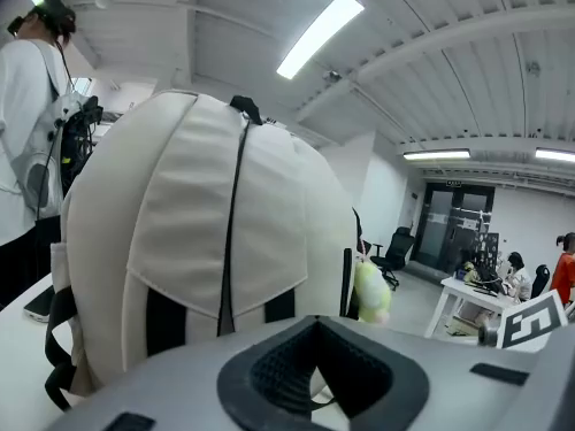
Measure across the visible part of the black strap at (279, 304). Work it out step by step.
Physical size ≈ 2.5 cm
Edge pixels: (264, 308), (295, 302)
Size in the image = √((295 - 264)² + (308 - 302)²) = 32 px
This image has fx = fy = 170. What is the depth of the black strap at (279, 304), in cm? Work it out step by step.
Depth = focal length · physical size / size in the image = 170 · 2.5 / 32 = 13.3 cm
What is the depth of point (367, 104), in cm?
225.2
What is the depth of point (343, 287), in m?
0.20
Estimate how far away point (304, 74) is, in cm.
190.5
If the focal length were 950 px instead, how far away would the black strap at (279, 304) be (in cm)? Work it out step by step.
Depth = focal length · physical size / size in the image = 950 · 2.5 / 32 = 74.2 cm
